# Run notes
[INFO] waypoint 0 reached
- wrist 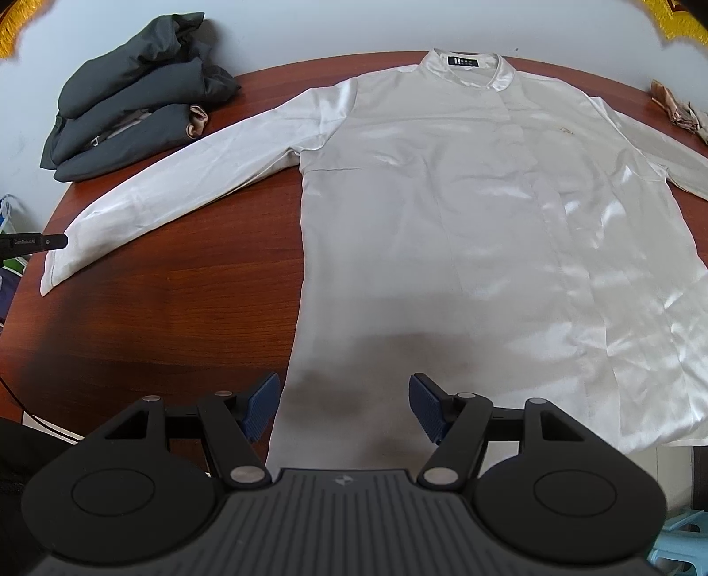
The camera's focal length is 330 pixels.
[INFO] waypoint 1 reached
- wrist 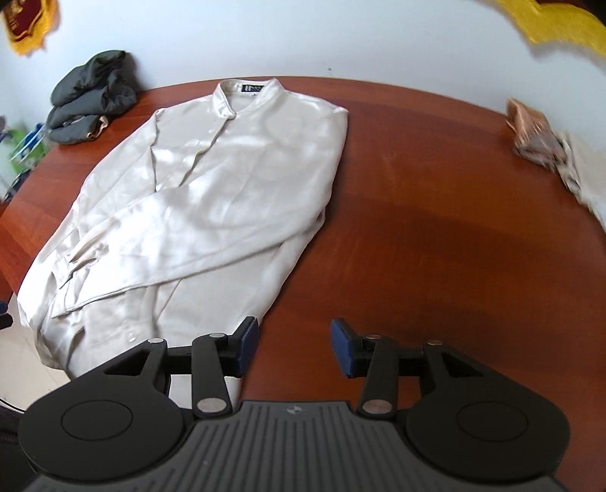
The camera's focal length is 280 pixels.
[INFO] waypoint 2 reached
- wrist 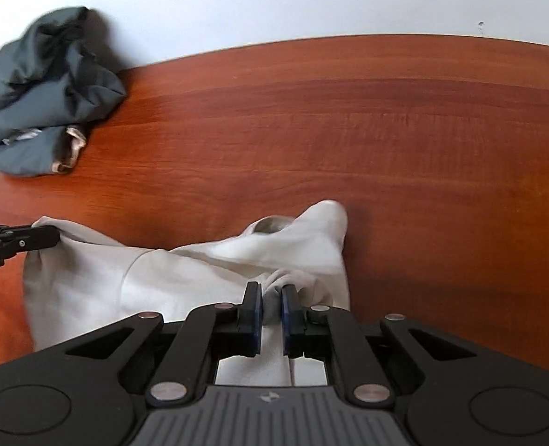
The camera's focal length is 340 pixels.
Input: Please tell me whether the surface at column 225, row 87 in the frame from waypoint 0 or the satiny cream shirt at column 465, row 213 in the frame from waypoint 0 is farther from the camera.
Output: surface at column 225, row 87 in the frame from waypoint 0
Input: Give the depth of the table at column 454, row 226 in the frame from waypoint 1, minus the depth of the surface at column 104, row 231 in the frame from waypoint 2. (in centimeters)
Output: -8.7
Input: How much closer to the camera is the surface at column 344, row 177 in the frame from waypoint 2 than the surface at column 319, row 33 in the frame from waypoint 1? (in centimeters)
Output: 12.3
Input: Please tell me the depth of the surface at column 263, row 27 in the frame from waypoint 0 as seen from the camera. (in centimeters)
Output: 46.7
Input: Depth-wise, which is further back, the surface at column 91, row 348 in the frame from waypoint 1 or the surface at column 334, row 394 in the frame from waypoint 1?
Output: surface at column 91, row 348 in the frame from waypoint 1
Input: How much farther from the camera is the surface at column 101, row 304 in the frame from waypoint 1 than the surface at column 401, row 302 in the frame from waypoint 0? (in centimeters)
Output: 6.5
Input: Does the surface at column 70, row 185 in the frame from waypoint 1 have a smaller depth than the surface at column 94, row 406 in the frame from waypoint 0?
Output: No
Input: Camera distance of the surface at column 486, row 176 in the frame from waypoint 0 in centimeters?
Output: 31.2
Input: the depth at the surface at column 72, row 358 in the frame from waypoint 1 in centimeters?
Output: 28.1
